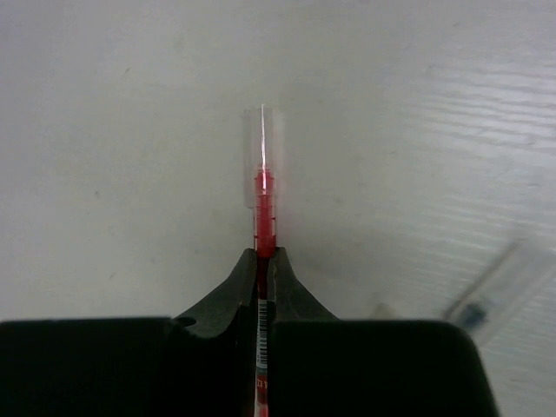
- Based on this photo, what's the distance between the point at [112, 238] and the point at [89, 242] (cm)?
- 1.6 centimetres
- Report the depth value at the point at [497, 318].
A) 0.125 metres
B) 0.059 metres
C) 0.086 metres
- A
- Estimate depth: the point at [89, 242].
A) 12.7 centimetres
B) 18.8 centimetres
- B
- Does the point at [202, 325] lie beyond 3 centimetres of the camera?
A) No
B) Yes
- B
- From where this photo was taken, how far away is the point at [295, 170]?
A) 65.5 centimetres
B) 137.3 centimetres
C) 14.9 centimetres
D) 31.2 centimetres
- C
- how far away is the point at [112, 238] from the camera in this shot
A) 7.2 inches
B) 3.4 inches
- A
